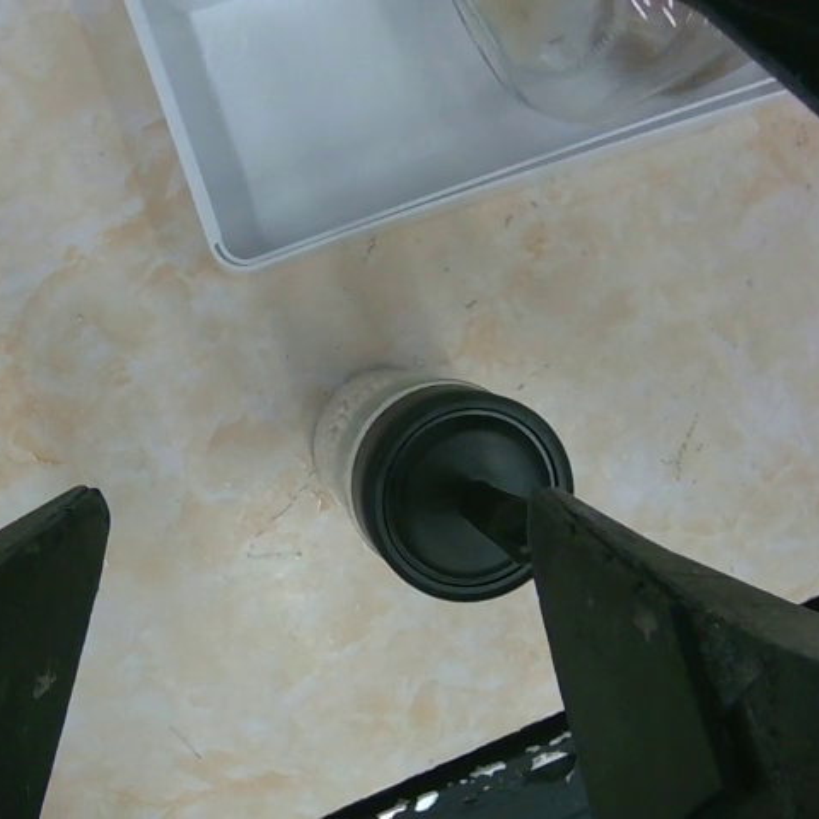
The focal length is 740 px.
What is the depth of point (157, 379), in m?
0.30
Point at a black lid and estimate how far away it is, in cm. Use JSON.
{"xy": [454, 435], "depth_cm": 20.8}
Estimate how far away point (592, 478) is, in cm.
33.3
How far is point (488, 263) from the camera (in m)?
0.32
